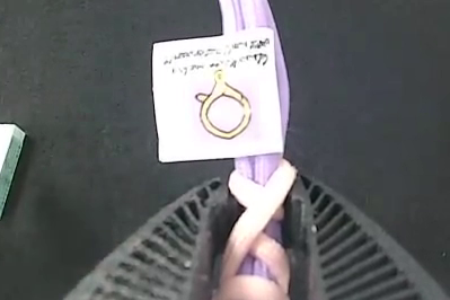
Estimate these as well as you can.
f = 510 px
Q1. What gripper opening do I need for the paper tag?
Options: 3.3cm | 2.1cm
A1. 3.3cm

